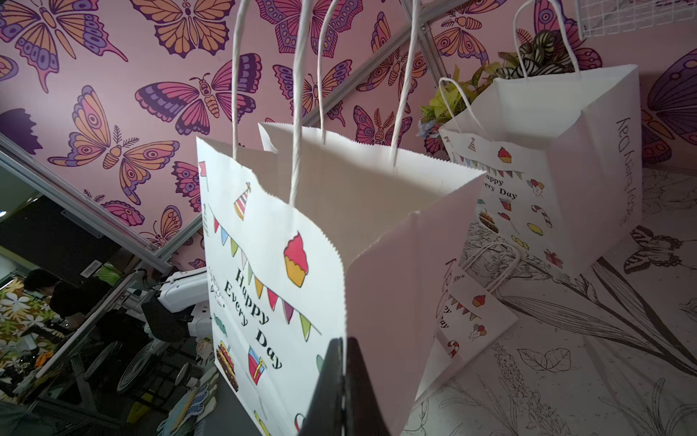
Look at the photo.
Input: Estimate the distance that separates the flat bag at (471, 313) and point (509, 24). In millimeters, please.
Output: Approximately 582 mm.
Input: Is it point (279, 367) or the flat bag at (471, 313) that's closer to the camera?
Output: Closer: point (279, 367)
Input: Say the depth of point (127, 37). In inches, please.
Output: Maybe 22.4 in.
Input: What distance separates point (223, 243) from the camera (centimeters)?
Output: Roughly 21.3 cm.
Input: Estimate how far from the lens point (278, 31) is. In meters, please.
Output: Close to 0.650 m.
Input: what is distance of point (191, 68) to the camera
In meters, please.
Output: That's 0.625 m.
